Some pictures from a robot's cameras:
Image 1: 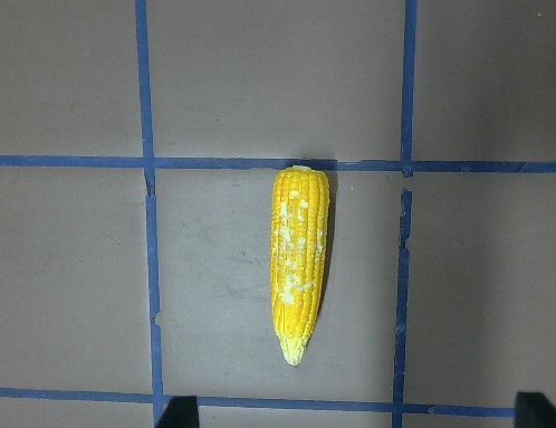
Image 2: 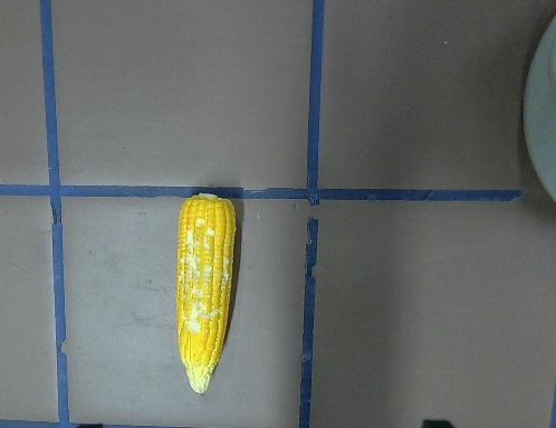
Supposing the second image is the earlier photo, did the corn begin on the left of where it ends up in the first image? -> Yes
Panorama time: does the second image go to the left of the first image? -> No
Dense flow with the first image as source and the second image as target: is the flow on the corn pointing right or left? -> Left
